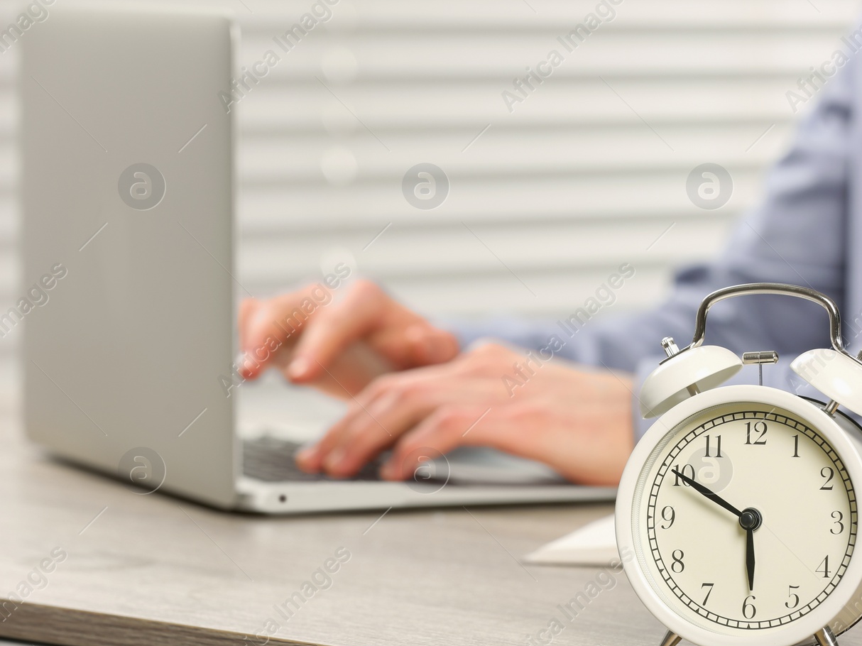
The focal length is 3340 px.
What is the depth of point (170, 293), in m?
1.475
